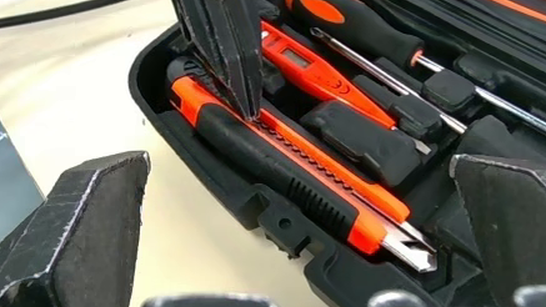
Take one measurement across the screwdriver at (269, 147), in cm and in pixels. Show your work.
Physical size ~ 14.9 cm
Edge pixels: (167, 73), (435, 268)
Size in pixels = sqrt((435 - 167)**2 + (268 - 73)**2) = 331 px
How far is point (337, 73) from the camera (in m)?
0.240
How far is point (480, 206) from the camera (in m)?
0.093
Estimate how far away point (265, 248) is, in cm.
21.5
